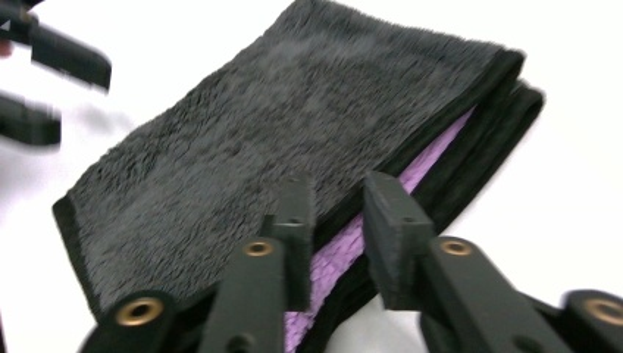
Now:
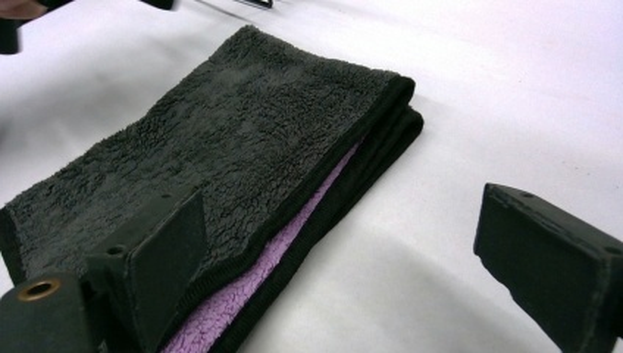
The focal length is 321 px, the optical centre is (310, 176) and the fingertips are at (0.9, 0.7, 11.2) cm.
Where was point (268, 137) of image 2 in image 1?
[341, 117]
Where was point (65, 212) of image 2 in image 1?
[121, 197]
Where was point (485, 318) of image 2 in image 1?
out of view
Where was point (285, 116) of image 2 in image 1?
[360, 93]
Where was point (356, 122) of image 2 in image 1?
[452, 100]
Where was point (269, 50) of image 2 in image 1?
[333, 18]
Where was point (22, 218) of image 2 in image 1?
[81, 203]
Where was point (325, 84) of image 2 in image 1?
[404, 56]
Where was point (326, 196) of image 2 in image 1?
[420, 187]
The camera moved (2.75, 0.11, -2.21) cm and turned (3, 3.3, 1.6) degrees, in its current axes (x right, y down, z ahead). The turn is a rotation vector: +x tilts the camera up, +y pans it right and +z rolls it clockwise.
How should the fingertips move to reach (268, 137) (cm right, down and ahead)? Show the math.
Match in image 1: (341, 117)
Lens distortion: small
Without the rotation = (341, 117) rotated by (-3, -3.3, -1.6) degrees = (321, 134)
Shift in x = 321 - 268 = 53 px
Pixels from centre = 321 - 310 = 11 px
Depth = (focal length * move right - pixels from centre * move ahead) / shift = (321 * 2.75 - 11 * (-2.21)) / 53 = (882.75 - (-24.31)) / 53 = 907.06 / 53 = 17.1 cm
Right of the camera = (x - centre x) * depth / focal length = (268 - 310) * 17.1 / 321 = -2.2 cm
Down from the camera = (y - centre y) * depth / focal length = (137 - 176) * 17.1 / 321 = -2.1 cm
From the fingertips = (right, down, depth) - fingertips = (-2.2, -2.1, 17.1) - (0.9, 0.7, 11.2) = (-3.1, -2.8, 5.9) cm
Would closing now pinch that exact spot? no
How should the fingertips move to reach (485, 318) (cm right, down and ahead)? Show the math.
Match in image 1: out of view, so can't triangulate
Estimated depth: about 11.8 cm
Right of the camera = (x - centre x) * depth / focal length = (485 - 310) * 11.8 / 321 = 6.4 cm
Down from the camera = (y - centre y) * depth / focal length = (318 - 176) * 11.8 / 321 = 5.2 cm
From the fingertips = (right, down, depth) - fingertips = (6.4, 5.2, 11.8) - (0.9, 0.7, 11.2) = (5.5, 4.5, 0.6) cm
Would closing now pinch that exact spot? no
